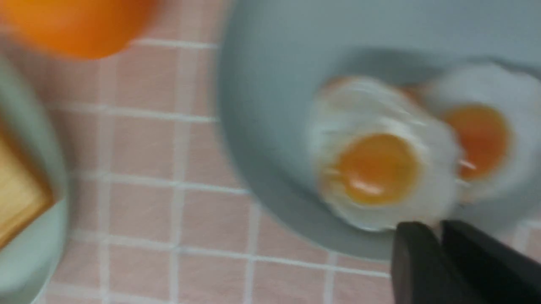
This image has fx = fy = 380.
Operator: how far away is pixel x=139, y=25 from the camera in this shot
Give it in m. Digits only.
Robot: 0.202
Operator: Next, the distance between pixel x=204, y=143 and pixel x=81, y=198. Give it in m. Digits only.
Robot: 0.091
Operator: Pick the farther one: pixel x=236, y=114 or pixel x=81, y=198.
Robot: pixel x=81, y=198
